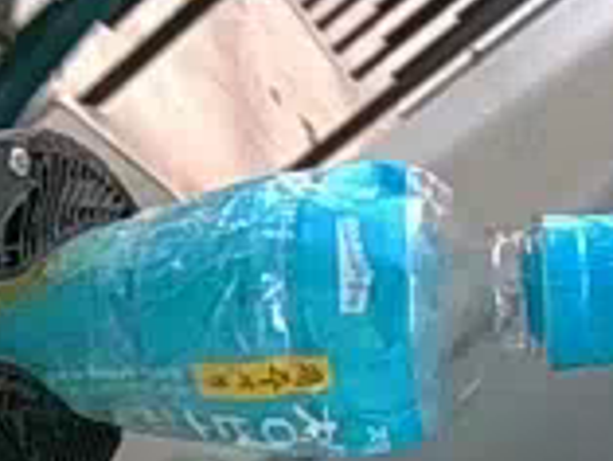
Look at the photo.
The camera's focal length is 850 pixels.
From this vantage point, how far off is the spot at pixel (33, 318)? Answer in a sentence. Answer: From where the picture was taken, the spot at pixel (33, 318) is about 15.6 centimetres away.
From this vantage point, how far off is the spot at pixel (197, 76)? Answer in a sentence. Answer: From where the picture was taken, the spot at pixel (197, 76) is about 160.6 centimetres away.
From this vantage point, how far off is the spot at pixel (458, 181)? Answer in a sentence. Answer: From where the picture was taken, the spot at pixel (458, 181) is about 32.1 centimetres away.
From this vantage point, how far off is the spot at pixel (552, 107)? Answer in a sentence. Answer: From where the picture was taken, the spot at pixel (552, 107) is about 30.7 centimetres away.
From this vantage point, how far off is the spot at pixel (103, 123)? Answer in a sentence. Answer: From where the picture was taken, the spot at pixel (103, 123) is about 115.7 centimetres away.
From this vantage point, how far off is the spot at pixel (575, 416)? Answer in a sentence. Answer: From where the picture was taken, the spot at pixel (575, 416) is about 41.6 centimetres away.
